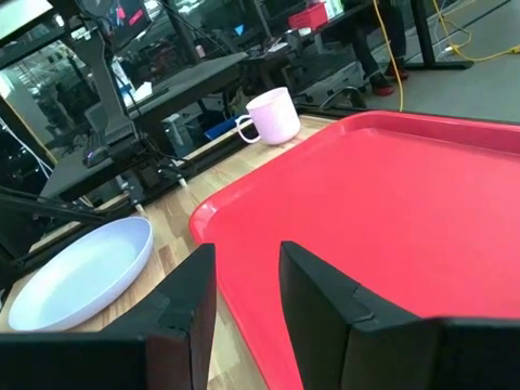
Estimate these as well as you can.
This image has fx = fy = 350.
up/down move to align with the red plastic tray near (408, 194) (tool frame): Down 8.0 centimetres
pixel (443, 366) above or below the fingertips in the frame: Below
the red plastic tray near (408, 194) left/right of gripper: Right
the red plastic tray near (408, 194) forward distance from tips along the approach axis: 27.0 centimetres
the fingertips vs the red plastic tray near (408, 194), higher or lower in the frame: Lower
